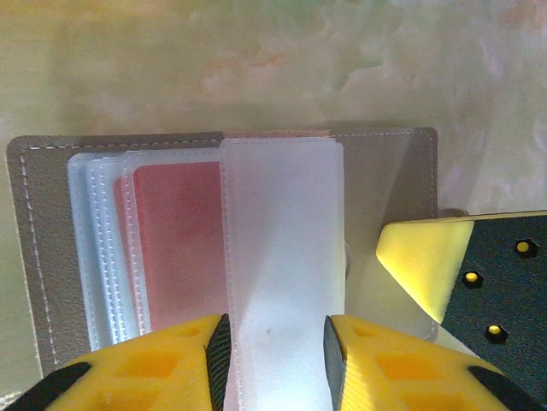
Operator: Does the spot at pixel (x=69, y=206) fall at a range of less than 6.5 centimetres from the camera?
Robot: No
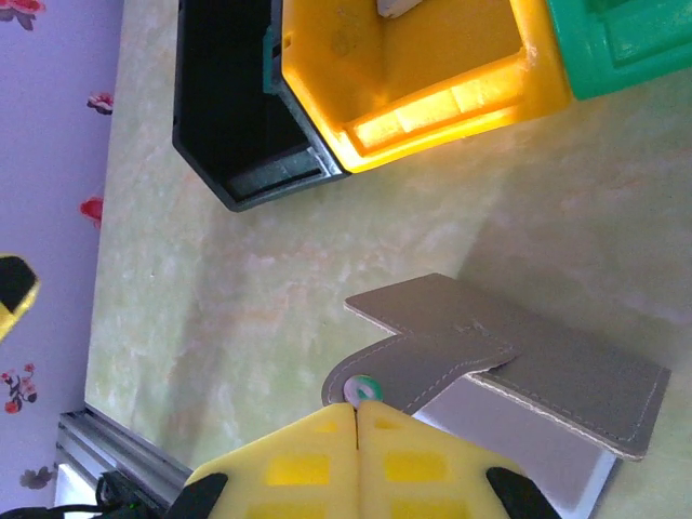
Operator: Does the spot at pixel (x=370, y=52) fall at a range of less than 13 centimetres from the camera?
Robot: No
